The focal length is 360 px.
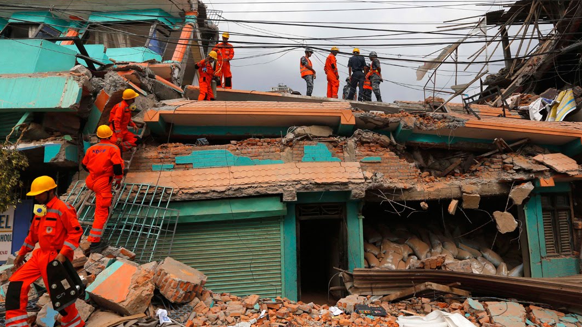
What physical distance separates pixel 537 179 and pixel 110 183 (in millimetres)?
8543

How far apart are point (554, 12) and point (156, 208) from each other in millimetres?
14969

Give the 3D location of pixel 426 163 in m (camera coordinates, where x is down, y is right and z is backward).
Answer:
(-0.01, 3.36, -8.90)

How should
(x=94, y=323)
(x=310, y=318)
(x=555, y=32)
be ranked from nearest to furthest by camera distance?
1. (x=94, y=323)
2. (x=310, y=318)
3. (x=555, y=32)

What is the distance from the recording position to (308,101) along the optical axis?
34.0 ft

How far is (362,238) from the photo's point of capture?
7.48 metres

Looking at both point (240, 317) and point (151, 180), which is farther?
point (151, 180)

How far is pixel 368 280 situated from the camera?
6.53 m

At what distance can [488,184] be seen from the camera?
7794 mm

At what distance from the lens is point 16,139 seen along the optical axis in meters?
7.76

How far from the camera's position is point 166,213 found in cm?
701

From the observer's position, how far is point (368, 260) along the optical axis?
760cm

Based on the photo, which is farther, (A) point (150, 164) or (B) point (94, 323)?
(A) point (150, 164)

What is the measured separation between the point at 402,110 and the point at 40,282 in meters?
8.16

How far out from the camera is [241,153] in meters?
7.75

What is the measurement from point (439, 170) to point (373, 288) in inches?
150

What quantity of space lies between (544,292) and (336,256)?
3852 mm

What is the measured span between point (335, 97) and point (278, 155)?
177 inches

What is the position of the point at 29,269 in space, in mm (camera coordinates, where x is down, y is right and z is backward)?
(1237, -3061, -4379)

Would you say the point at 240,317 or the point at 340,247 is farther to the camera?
the point at 340,247

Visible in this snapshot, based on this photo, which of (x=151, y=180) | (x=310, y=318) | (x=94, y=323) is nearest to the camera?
(x=94, y=323)

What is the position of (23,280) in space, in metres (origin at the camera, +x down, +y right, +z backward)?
(1.34, -3.07, -4.31)

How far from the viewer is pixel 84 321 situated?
4.68 metres
